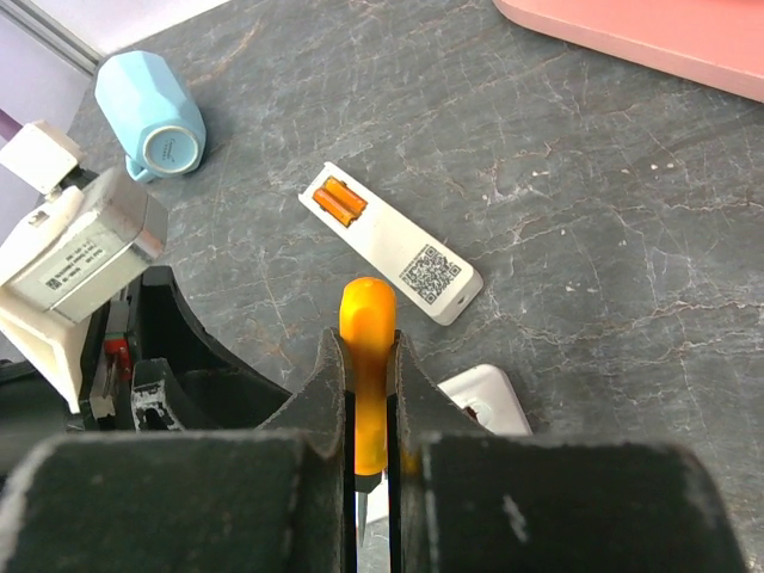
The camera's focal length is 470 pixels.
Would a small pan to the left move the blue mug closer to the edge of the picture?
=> no
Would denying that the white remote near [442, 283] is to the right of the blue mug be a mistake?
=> yes
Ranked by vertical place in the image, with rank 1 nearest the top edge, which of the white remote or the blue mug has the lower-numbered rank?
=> the blue mug
